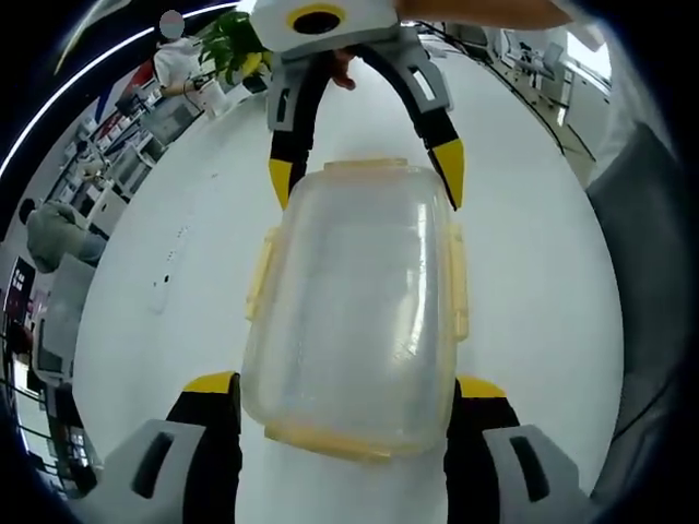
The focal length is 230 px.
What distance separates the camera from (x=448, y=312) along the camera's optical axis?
0.09 m

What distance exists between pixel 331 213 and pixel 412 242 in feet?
0.16

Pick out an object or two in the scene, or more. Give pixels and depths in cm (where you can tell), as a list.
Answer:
- long-side latch (460,284): 10.2 cm
- potted plant (233,45)
- round white table (164,284): 27.1 cm

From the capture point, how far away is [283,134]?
139mm

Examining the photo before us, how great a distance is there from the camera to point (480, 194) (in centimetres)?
20.9

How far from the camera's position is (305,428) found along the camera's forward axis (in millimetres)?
82

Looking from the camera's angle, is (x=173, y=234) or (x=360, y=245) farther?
(x=173, y=234)

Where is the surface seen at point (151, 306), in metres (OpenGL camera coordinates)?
(-0.302, -0.056, -0.261)

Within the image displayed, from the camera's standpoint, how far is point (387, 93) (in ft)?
1.20

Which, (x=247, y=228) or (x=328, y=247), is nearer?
(x=328, y=247)

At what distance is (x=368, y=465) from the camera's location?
0.13 meters

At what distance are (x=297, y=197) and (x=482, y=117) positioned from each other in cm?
35.9

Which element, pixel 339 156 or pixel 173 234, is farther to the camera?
pixel 173 234

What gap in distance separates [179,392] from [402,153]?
0.40 m

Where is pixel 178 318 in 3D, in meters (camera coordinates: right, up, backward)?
(-0.213, -0.061, -0.234)

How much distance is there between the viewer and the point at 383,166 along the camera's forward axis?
5.54 inches

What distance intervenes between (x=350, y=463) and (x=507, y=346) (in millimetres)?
153

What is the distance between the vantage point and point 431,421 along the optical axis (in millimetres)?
75
